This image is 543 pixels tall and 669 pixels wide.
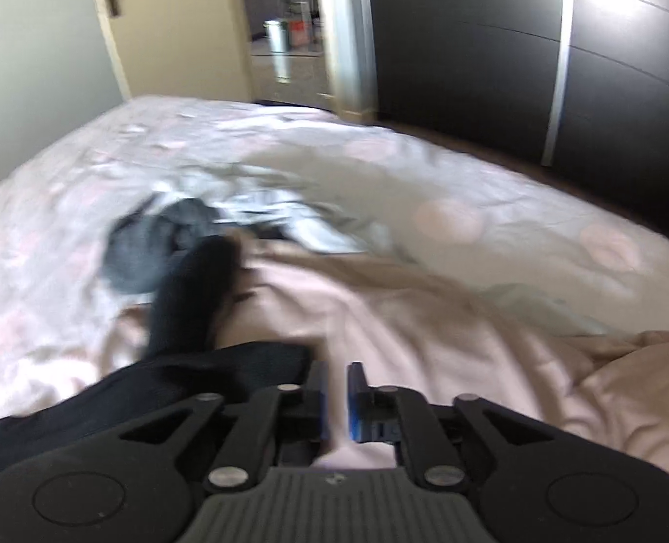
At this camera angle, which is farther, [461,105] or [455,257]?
[461,105]

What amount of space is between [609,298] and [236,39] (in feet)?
7.29

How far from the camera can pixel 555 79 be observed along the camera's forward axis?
0.93 metres

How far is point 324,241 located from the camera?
0.897 ft

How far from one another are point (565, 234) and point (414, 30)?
125.8cm

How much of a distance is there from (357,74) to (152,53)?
3.414 ft

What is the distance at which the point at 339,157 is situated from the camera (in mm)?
466

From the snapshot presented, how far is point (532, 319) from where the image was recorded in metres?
0.23

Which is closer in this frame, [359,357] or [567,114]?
[359,357]

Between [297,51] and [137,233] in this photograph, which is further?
[297,51]

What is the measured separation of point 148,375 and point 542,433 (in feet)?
0.73

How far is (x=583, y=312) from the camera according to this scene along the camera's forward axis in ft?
0.83

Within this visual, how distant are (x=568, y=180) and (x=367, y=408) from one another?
1.36 meters

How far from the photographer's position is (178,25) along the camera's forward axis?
145.9cm

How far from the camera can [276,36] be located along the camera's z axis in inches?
131.64

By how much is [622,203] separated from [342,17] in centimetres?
132.3

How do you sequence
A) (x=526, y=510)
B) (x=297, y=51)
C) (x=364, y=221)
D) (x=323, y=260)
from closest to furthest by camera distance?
1. (x=526, y=510)
2. (x=323, y=260)
3. (x=364, y=221)
4. (x=297, y=51)

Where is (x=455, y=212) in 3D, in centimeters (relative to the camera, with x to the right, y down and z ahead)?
(12.4, -6.1, 36.1)

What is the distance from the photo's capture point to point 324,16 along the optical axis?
1351mm

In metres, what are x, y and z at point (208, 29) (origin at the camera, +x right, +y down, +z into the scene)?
(-0.690, -1.331, 1.607)

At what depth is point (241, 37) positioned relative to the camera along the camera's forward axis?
1805mm

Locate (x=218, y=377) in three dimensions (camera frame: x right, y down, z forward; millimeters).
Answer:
(-74, 67, 219)

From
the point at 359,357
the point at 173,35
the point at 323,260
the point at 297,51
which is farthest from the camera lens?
the point at 297,51
